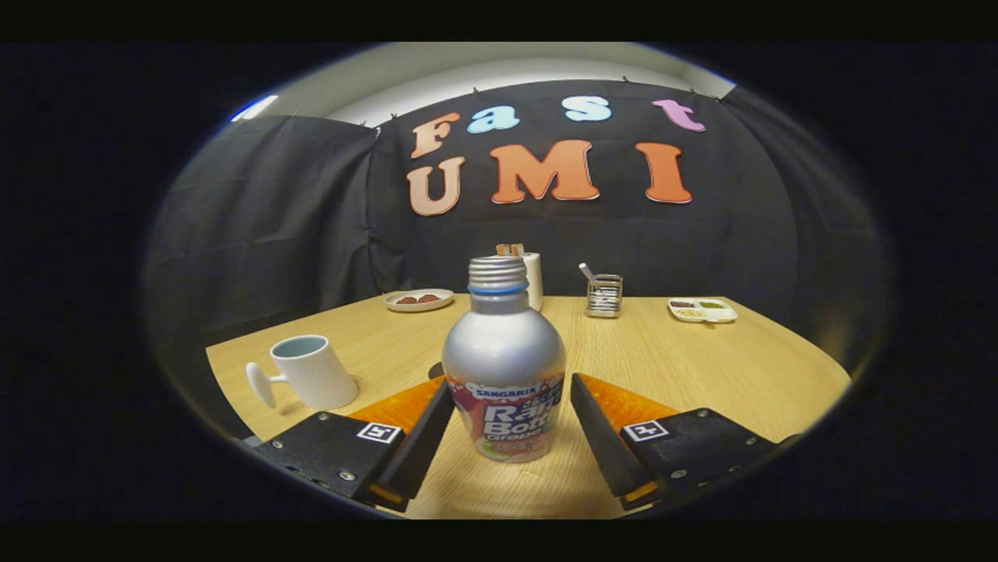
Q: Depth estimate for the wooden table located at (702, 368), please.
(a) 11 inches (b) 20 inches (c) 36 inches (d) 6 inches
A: (a)
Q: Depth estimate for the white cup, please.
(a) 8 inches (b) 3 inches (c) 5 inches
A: (a)
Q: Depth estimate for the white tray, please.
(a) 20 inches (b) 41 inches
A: (a)
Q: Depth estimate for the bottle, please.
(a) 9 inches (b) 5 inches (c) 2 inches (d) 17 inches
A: (b)
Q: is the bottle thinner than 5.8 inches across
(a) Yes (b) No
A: (a)
